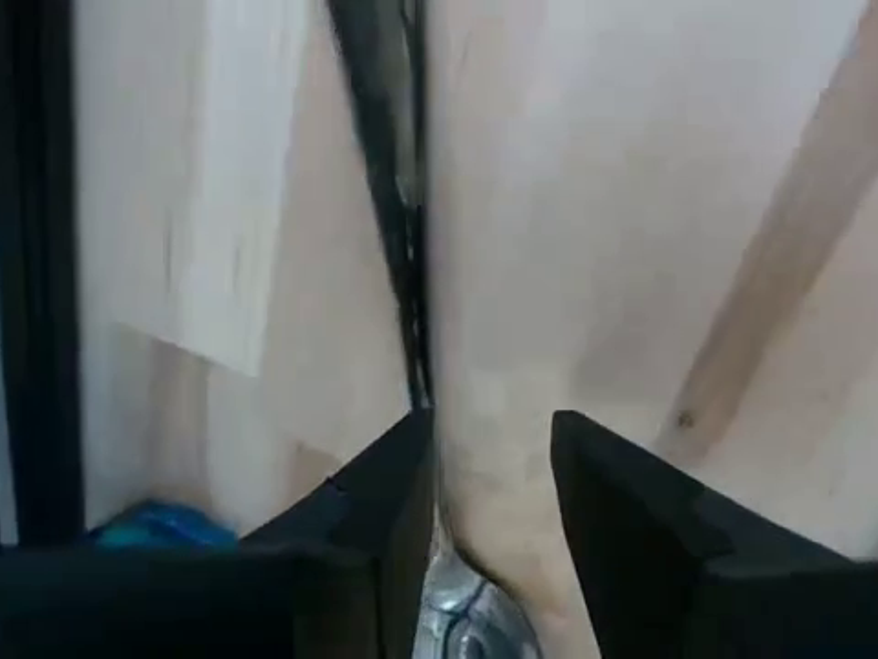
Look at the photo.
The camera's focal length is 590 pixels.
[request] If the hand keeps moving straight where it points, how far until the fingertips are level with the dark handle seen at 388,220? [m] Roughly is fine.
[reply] 0.02
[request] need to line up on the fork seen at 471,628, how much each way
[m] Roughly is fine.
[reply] left: 0.00, then down: 0.06
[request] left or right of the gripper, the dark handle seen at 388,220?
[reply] left
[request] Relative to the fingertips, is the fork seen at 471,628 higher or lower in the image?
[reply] lower
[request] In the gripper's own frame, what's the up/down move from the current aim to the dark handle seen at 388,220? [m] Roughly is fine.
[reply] up: 0.04
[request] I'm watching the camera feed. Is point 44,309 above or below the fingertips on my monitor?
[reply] above
